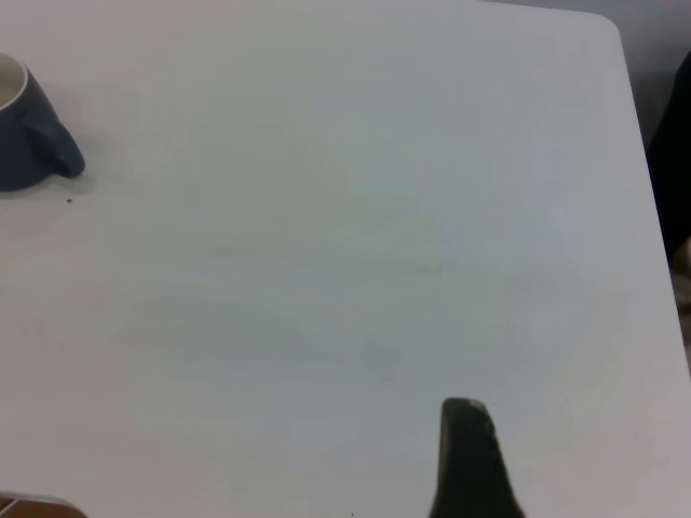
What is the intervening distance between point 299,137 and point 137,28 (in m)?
0.22

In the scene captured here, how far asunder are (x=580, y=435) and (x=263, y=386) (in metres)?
0.23

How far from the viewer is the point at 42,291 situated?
1.693 feet

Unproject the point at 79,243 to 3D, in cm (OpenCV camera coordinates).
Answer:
(-21.3, -1.7, 54.1)

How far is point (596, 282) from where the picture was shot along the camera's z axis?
546 millimetres

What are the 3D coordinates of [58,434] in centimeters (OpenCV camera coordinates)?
(-19.5, 11.8, 45.9)

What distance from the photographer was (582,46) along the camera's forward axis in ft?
2.29

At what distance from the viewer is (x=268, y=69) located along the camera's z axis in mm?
656

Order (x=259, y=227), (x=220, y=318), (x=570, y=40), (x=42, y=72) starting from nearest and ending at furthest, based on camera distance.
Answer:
(x=220, y=318), (x=259, y=227), (x=42, y=72), (x=570, y=40)

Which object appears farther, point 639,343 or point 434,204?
point 434,204

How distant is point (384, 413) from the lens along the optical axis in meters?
0.48

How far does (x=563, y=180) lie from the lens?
60.1cm

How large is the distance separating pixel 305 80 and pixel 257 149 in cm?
10.0

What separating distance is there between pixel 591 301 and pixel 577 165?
0.471 ft

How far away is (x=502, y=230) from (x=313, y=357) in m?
0.20

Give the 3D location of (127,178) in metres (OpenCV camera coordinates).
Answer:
(-0.185, -0.075, 0.577)

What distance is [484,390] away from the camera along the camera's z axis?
492mm

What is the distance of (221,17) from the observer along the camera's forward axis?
2.268 feet

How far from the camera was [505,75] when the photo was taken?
66.9 cm

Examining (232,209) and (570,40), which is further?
(570,40)

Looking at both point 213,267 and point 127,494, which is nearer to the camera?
point 127,494

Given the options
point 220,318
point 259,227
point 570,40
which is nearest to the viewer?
point 220,318

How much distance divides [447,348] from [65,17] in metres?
0.51
